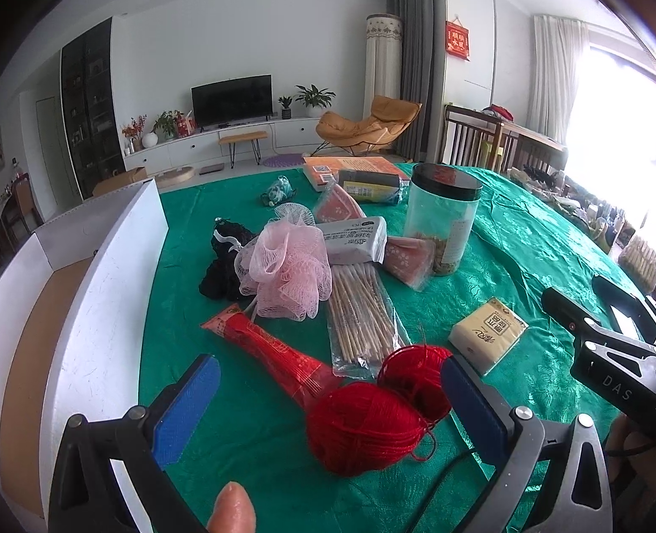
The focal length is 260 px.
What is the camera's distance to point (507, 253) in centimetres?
31.5

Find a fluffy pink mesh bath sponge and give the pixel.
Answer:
(286,272)

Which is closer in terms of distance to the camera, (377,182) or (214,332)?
(214,332)

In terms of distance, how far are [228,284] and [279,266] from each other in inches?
3.31

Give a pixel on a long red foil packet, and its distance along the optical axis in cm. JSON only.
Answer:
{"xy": [274, 354], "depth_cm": 18.3}

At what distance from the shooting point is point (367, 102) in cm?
240.8

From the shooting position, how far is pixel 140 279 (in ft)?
0.798

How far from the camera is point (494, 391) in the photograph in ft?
0.230

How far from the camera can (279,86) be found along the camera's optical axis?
225.3cm

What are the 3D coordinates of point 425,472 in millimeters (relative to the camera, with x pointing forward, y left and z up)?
(128, -67, -140)

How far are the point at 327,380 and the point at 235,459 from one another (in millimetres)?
91

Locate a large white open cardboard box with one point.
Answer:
(92, 287)

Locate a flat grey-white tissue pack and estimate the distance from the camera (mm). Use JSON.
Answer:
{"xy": [352, 240], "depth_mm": 269}

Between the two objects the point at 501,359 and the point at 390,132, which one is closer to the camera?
the point at 501,359

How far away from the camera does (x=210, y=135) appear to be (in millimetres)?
2232

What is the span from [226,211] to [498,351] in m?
0.443

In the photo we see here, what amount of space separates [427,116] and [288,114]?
1.447m

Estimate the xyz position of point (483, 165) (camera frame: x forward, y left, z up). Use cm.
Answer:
(181.0, -131.5, 87.4)

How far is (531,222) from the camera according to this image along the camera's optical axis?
0.433m

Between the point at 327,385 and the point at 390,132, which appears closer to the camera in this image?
the point at 327,385

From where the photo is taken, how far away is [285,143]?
2524mm
